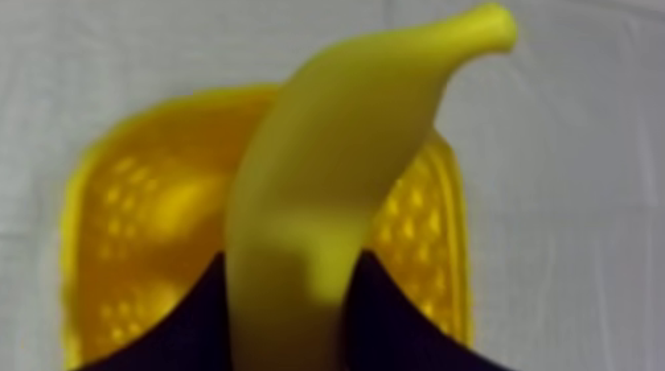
<question>how much behind the surface at 197,149 is the surface at 509,136
Answer in a sentence.</question>
<answer>The difference in camera distance, the surface at 509,136 minus the surface at 197,149, is 12.0 centimeters.</answer>
<question>how much behind the surface at 4,184 is the surface at 524,87
Answer in a sentence.</question>
<answer>The difference in camera distance, the surface at 524,87 minus the surface at 4,184, is 8.6 centimeters.</answer>
<question>Tell me the distance from the camera to the surface at 495,119. Answer in a sentence.</question>
<answer>The camera is separated from the surface at 495,119 by 35.6 centimeters.</answer>
<question>Please report the distance between the lens and the surface at 570,318. Answer in a sentence.</question>
<answer>From the viewpoint of this photo, the surface at 570,318 is 34.8 centimeters away.</answer>
